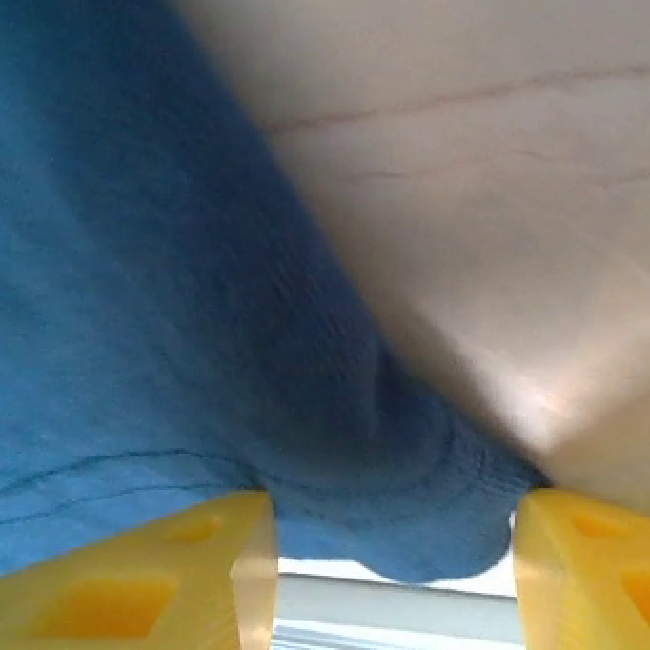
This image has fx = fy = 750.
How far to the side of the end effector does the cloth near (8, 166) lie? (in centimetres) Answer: Left by 3.4 centimetres
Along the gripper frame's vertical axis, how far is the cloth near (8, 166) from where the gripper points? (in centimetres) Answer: Up by 5.0 centimetres
